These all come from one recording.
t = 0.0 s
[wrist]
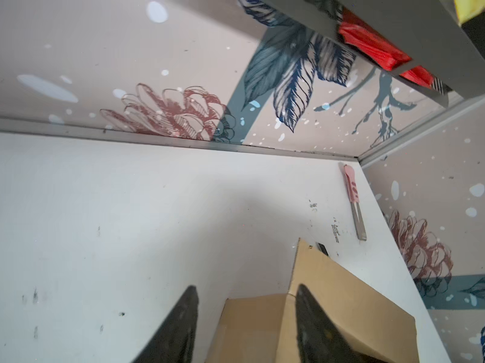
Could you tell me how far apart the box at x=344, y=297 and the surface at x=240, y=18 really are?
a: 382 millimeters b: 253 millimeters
a

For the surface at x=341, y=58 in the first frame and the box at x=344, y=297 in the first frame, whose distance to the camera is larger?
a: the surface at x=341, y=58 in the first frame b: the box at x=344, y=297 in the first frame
a

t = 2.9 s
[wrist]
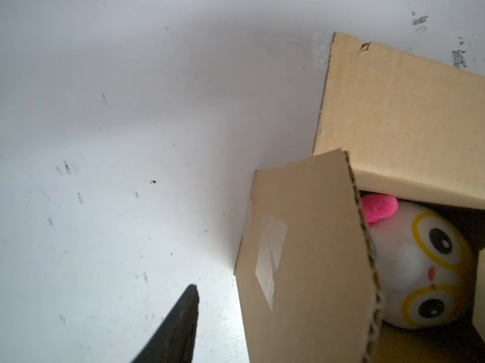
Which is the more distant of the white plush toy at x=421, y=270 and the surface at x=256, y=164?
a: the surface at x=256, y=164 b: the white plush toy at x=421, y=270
a

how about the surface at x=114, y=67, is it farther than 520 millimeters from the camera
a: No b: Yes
a

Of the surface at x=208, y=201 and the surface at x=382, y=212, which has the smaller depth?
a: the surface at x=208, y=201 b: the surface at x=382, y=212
b

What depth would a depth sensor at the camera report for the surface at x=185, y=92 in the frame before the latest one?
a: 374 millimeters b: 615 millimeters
a

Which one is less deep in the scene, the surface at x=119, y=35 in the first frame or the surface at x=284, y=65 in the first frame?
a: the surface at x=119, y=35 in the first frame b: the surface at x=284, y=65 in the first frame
a

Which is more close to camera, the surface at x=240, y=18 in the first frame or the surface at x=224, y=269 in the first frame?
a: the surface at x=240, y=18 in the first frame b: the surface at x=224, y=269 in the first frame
a

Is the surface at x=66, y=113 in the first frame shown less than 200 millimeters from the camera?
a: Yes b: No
b

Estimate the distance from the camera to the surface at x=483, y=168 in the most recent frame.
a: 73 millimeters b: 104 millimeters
b

